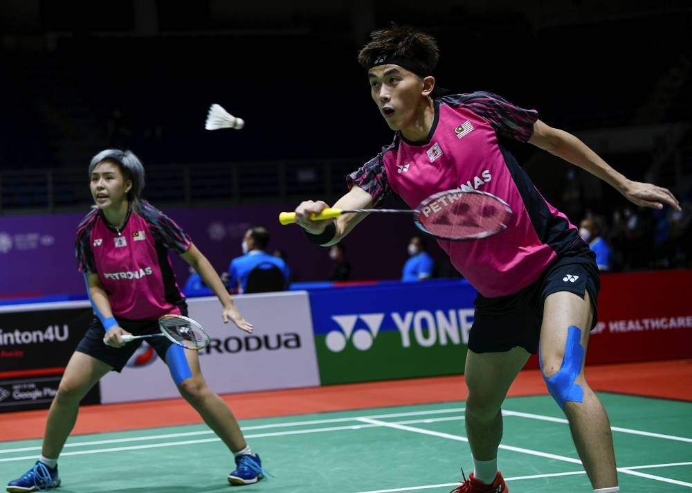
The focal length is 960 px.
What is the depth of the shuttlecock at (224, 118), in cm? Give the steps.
Endpoints: (205, 122), (244, 122)
Real span ≈ 18.8 cm
Span in the image = 244 − 205 = 39 px
Distance = focal length × real span ÷ span in the image = 960 × 18.8 ÷ 39 = 462.8 cm
